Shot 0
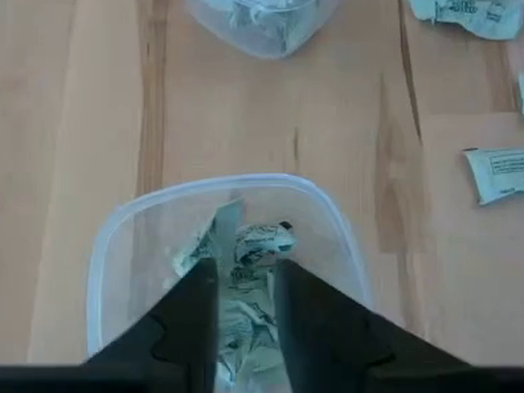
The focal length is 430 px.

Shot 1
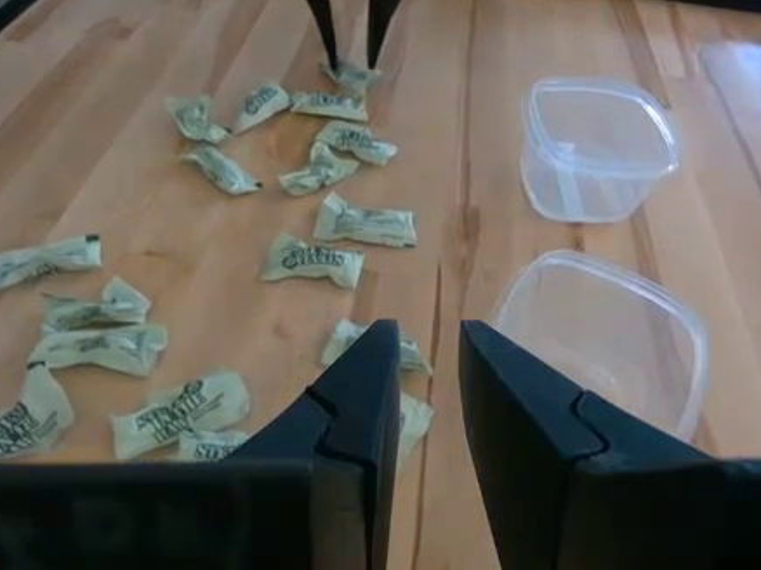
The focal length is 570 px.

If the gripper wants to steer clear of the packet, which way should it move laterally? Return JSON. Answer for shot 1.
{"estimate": "right"}

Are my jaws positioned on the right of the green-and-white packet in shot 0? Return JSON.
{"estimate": false}

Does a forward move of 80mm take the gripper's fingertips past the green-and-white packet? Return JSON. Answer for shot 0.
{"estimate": false}

